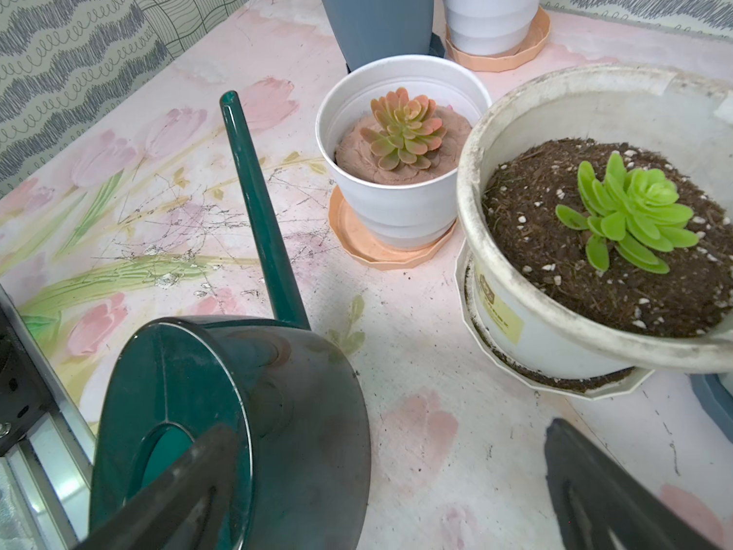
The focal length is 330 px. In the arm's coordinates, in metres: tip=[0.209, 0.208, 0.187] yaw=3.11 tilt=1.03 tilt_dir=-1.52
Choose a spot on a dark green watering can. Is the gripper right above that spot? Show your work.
Dark green watering can: pixel (251, 376)
Where the gripper would land: (418, 459)
Offset right in the image ≈ -0.065 m
Offset up in the image ≈ 0.025 m
Image right, in the arm's axes = (cos(yaw), sin(yaw)) = (cos(3.11), sin(3.11)) = (-1.000, 0.032)
Image up, in the arm's axes = (-sin(yaw), cos(yaw)) = (-0.032, -1.000)
Move = offset right × image right + offset up × image up = -0.065 × (-1.000, 0.032) + 0.025 × (-0.032, -1.000) = (0.064, -0.027) m
Goal = tip + move = (0.209, 0.208) + (0.064, -0.027) = (0.273, 0.181) m
Distance to move = √(0.064² + (-0.027)²) = 0.069 m
Lined up (within 0.02 m)? 0.069 ≥ 0.02, so no
